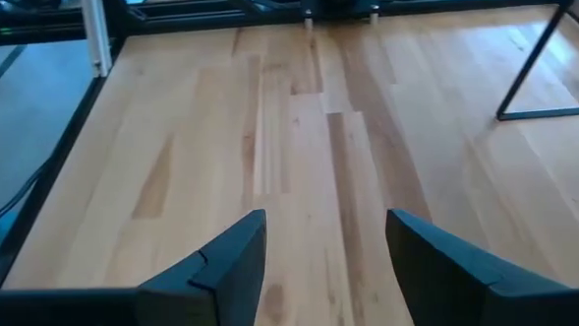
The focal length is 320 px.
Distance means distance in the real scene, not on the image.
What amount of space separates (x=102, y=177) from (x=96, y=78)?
0.200 meters

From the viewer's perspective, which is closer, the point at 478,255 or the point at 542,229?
the point at 478,255

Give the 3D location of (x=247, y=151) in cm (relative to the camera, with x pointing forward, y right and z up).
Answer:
(37.6, -4.9, 1.4)

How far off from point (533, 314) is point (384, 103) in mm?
384

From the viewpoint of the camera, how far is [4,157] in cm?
39.8

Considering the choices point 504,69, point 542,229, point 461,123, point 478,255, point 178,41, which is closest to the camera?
point 478,255

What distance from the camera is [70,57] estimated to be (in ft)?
1.723

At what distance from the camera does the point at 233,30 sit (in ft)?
1.786

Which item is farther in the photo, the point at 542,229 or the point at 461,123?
the point at 461,123

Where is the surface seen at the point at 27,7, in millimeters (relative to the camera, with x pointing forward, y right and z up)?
(577, -462, 273)

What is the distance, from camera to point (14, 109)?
453 millimetres

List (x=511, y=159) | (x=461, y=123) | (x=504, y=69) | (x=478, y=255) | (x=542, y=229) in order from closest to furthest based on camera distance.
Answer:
1. (x=478, y=255)
2. (x=542, y=229)
3. (x=511, y=159)
4. (x=461, y=123)
5. (x=504, y=69)

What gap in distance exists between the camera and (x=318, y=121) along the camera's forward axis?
397mm

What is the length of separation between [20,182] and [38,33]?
32.8 centimetres

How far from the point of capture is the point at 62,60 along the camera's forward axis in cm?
52.3

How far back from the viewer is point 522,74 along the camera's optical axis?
332mm

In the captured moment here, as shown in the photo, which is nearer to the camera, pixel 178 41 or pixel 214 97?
pixel 214 97

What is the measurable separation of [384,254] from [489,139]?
0.195 m

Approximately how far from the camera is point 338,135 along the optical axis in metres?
0.380

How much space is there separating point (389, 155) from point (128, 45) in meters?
0.460

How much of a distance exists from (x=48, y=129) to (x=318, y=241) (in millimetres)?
381

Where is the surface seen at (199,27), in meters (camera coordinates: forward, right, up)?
(0.546, -0.153, 0.230)

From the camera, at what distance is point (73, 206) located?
34.6 cm
